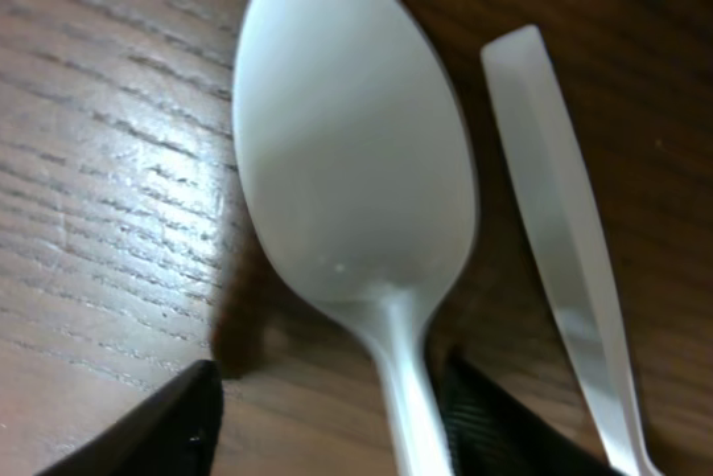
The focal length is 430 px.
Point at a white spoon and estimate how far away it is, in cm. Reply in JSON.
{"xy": [355, 156], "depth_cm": 6.6}
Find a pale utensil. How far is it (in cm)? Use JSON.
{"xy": [548, 173], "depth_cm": 7.0}
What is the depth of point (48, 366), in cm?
10.3
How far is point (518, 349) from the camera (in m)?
0.09
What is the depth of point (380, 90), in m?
0.06
